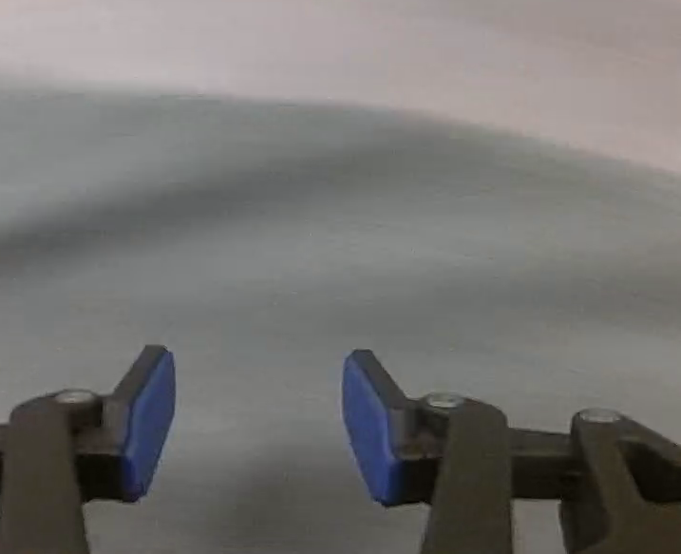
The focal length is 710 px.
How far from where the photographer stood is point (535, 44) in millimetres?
313

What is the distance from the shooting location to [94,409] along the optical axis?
0.314 ft

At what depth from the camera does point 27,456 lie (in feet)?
0.252

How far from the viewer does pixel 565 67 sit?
0.982ft

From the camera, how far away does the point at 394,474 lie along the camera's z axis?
96 millimetres

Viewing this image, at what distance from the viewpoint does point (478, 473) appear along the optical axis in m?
0.080

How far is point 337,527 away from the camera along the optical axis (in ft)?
0.528

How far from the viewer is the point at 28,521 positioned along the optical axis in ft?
0.212
